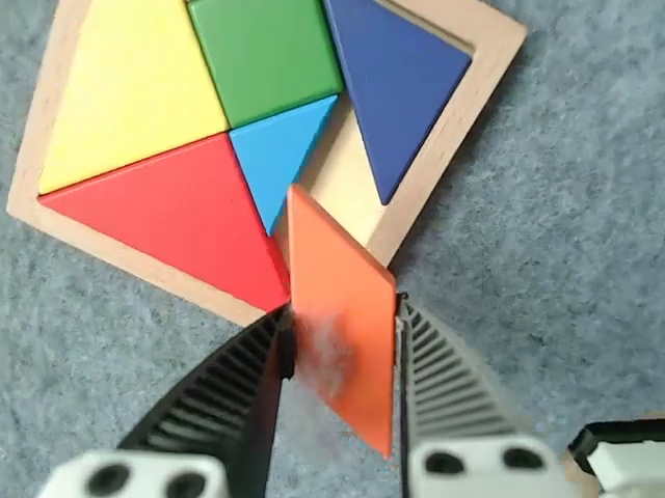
1. I need the actual distance from the light blue triangle at 276,157 to the red triangle at 177,223, not the on-screen one. I need it in inches.
As the crow flies, the light blue triangle at 276,157 to the red triangle at 177,223 is 1.6 inches.
2. Need depth of the point at 398,199 from the camera. I need it in inches.
The estimated depth of the point at 398,199 from the camera is 5.7 inches.
3. What distance is the red triangle at 177,223 from the camera at, in inches?
From the viewpoint of this photo, the red triangle at 177,223 is 5.9 inches away.
